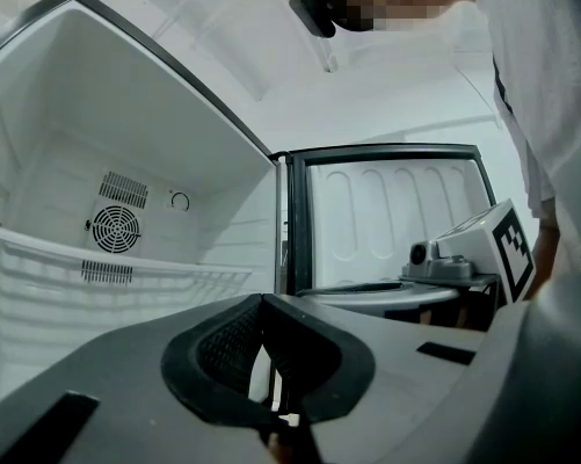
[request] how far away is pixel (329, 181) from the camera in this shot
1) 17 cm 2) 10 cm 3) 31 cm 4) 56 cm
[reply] 3) 31 cm
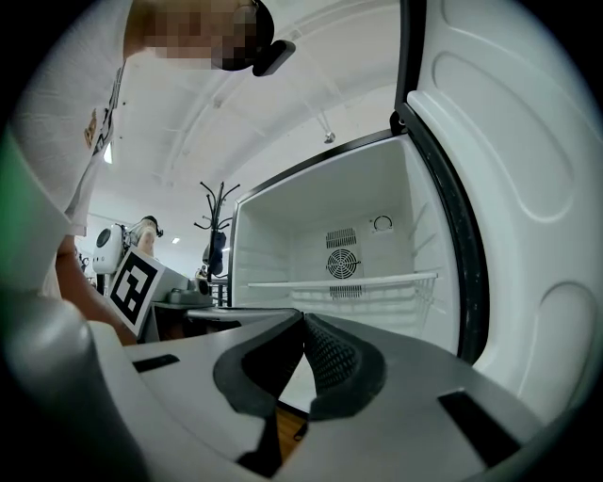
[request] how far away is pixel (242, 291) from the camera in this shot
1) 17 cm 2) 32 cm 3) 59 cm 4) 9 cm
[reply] 2) 32 cm
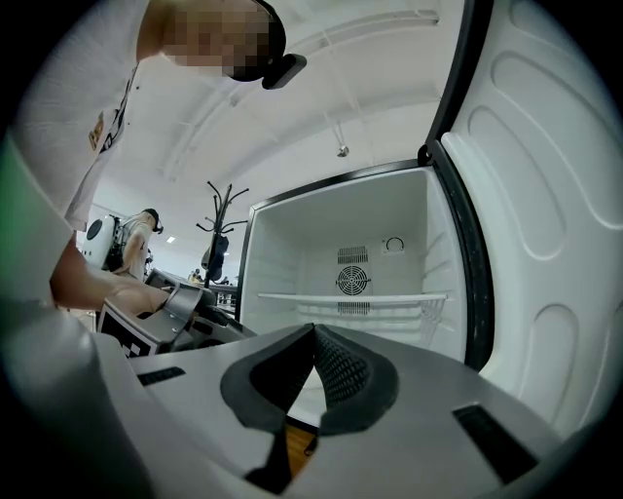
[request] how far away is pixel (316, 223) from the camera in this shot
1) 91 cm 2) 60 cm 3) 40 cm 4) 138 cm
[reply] 3) 40 cm
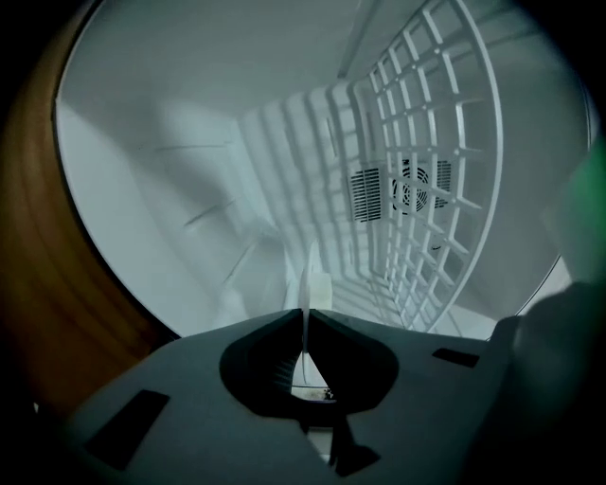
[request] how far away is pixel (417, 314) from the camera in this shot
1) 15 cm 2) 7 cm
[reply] 1) 15 cm
